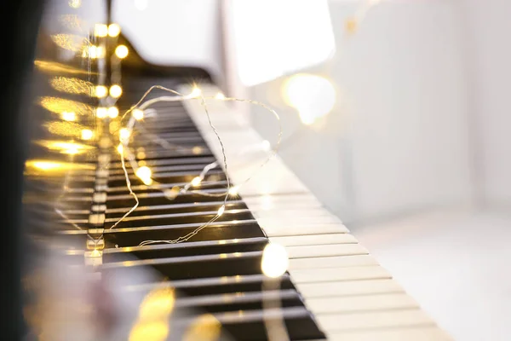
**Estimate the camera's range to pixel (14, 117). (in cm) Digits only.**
25.4

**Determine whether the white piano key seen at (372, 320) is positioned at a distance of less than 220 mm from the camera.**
no

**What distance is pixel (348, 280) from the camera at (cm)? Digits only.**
35.6

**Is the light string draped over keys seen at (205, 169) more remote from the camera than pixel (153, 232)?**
yes

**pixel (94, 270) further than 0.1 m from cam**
yes

